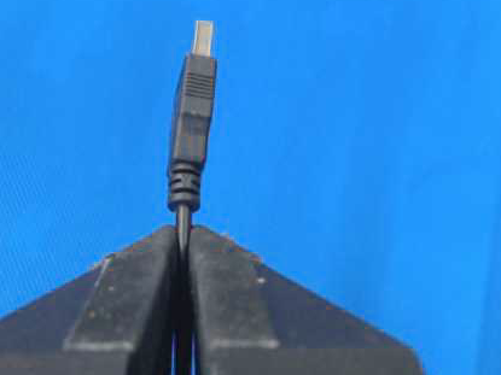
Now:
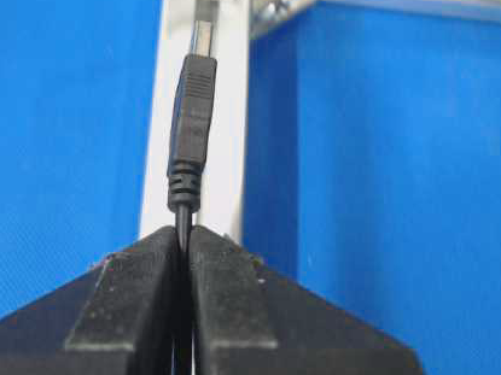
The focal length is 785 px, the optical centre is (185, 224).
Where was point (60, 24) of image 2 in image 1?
[433, 107]
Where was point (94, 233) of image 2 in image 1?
[470, 322]
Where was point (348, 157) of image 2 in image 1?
out of view
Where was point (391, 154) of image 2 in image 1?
out of view
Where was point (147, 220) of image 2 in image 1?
out of view
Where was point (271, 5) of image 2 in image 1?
out of view
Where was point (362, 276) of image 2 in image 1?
out of view
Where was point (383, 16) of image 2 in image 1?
out of view
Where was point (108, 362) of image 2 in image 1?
on the gripper
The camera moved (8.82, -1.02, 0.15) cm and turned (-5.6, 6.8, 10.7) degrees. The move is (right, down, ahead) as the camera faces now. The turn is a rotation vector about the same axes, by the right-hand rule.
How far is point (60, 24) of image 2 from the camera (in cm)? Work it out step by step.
Same point in image 1: (433, 107)
Lens distortion: small
Without the rotation = (433, 107) rotated by (5.6, -6.8, -10.7) degrees = (306, -4)
Disparity in x = 306 - 60 = 246 px
Pixels from centre = 306 - 185 = 121 px
Depth = (focal length × move right - pixels from centre × move ahead) / disparity = (785 × 8.82 - 121 × 0.15) / 246 = (6923.7 - 18.15) / 246 = 6905.55 / 246 = 28.1 cm
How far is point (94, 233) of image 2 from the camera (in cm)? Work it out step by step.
Same point in image 1: (470, 322)
Lens distortion: small
Without the rotation = (470, 322) rotated by (5.6, -6.8, -10.7) degrees = (373, 199)
Disparity in x = 373 - 94 = 279 px
Pixels from centre = 373 - 185 = 188 px
Depth = (focal length × move right - pixels from centre × move ahead) / disparity = (785 × 8.82 - 188 × 0.15) / 279 = (6923.7 - 28.2) / 279 = 6895.5 / 279 = 24.7 cm
